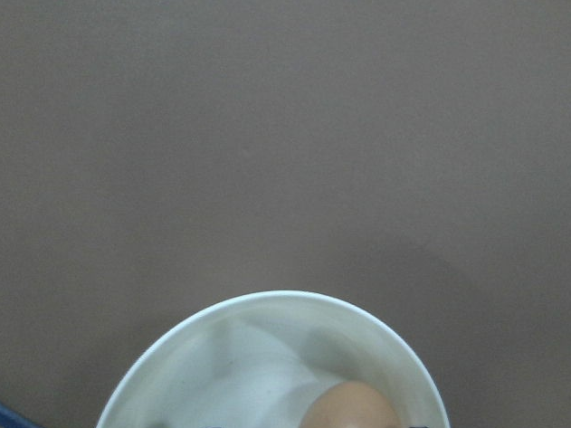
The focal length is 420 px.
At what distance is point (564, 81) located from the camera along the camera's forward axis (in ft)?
0.722

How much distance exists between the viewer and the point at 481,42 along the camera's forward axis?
0.214m

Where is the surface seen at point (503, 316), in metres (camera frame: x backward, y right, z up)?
(-0.202, 0.105, -0.049)

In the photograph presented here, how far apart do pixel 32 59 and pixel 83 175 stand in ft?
0.175

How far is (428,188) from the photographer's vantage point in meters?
0.201

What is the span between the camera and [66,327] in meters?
0.171

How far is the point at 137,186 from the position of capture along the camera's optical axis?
0.180 m

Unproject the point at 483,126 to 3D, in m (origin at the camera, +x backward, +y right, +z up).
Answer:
(-0.209, 0.098, 0.044)

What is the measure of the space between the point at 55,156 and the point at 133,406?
10.6 centimetres

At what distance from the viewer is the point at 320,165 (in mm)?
194

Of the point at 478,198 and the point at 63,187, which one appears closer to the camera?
the point at 63,187

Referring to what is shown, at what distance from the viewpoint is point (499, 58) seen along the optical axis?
21.5 cm

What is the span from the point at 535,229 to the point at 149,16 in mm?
208

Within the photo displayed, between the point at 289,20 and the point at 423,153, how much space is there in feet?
0.293

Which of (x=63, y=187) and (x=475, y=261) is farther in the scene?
(x=475, y=261)

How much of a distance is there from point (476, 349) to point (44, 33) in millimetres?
239

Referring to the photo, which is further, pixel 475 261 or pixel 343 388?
pixel 475 261

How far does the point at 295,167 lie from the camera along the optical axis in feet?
0.629

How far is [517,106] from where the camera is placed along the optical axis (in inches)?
8.41

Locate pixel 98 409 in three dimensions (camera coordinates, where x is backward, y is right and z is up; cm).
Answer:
(-17.1, -7.7, -8.0)

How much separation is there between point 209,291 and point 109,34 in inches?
4.71
